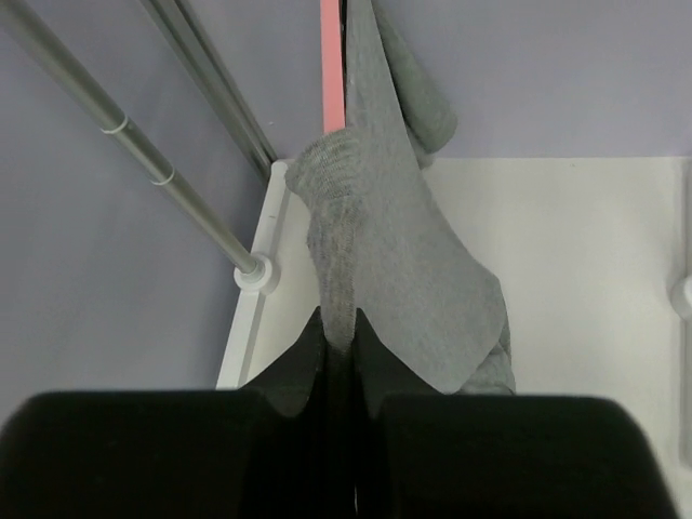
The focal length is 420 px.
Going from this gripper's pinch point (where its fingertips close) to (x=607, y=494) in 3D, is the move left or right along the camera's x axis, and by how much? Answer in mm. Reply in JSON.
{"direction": "right", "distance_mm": 21}

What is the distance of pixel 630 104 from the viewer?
0.476 m

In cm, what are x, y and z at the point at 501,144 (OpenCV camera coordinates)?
(20.8, -16.2, 56.9)

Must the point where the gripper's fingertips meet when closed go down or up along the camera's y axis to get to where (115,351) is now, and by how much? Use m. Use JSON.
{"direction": "down", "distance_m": 0.066}

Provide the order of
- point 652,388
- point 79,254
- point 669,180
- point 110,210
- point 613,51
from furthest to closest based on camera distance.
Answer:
1. point 669,180
2. point 652,388
3. point 613,51
4. point 110,210
5. point 79,254

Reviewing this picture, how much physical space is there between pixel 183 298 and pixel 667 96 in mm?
594

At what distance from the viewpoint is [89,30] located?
1.155 feet

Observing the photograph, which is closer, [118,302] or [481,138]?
[118,302]

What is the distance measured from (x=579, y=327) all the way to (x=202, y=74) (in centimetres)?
52.9

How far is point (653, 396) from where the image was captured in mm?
444

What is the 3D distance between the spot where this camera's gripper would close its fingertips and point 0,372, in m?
0.294

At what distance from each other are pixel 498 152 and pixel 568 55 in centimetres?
16.7

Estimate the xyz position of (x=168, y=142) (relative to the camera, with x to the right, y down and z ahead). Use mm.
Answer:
(-198, -133, 461)

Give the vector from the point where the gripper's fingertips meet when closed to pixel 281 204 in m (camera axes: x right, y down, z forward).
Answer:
(-0.097, -0.107, 0.481)

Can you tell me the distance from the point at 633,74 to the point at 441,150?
236 millimetres

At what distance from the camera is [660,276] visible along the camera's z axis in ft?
1.605

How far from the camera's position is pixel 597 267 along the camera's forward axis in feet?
1.670

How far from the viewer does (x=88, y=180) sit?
1.177ft

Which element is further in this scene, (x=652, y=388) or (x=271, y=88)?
(x=271, y=88)

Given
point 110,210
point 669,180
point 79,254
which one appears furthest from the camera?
point 669,180

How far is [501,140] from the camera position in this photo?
0.563m

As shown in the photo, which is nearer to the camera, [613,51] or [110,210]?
[110,210]

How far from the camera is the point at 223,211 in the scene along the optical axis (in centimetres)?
58.0

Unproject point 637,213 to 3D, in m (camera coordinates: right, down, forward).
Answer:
(0.364, -0.063, 0.524)

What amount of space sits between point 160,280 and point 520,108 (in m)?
0.464

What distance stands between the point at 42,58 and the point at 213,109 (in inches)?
11.44

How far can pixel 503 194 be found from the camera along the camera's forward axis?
57.4cm
